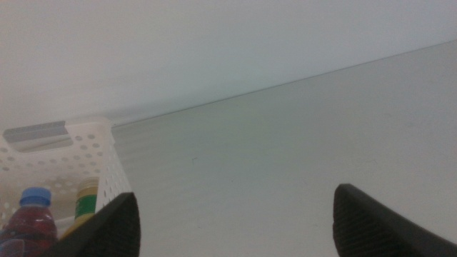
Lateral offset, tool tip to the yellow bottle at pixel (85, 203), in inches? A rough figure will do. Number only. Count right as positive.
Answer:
-8
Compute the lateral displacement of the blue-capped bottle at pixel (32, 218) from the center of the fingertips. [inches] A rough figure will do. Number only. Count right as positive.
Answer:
-9
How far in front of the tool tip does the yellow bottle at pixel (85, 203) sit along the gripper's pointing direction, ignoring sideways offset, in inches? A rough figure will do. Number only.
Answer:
11
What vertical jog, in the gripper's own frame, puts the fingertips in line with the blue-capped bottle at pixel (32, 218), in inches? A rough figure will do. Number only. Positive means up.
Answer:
-6
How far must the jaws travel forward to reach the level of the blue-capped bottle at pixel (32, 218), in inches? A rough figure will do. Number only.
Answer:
8
